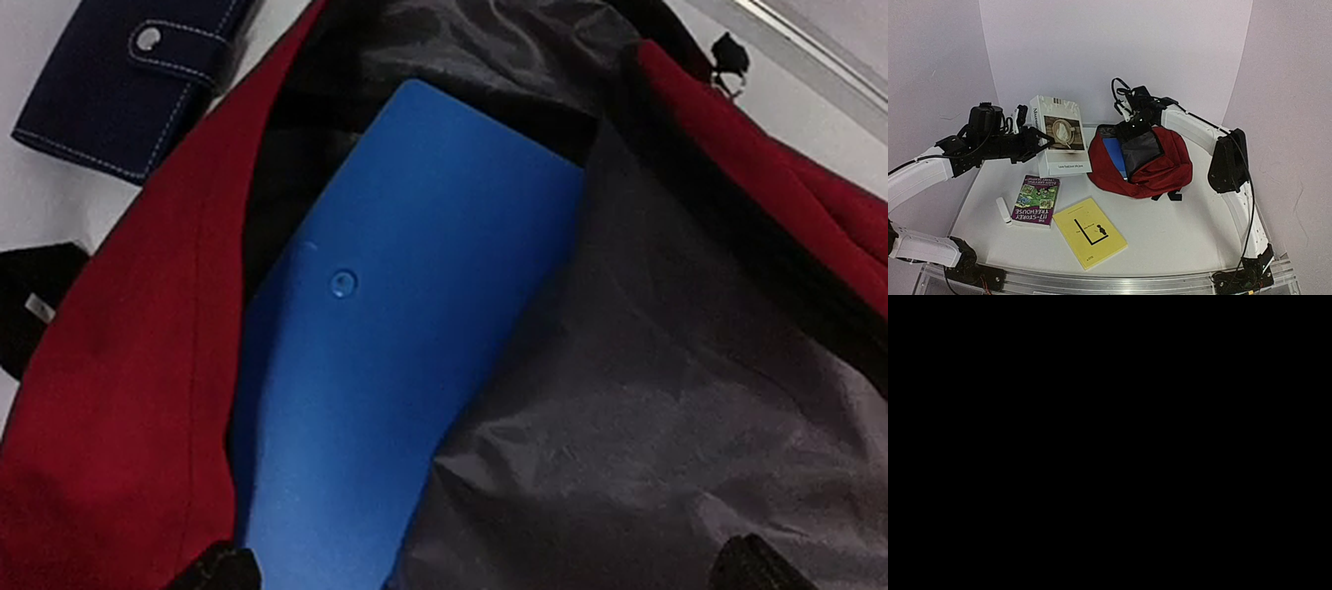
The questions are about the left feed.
the dark blue snap wallet at (141, 54) sideways distance from gripper (millimeters): 138 left
the dark blue snap wallet at (141, 54) forward offset from the jaw tips along the approach axis (millimeters): 181
vertical aim offset for the dark blue snap wallet at (141, 54), gripper frame (millimeters): 45 up
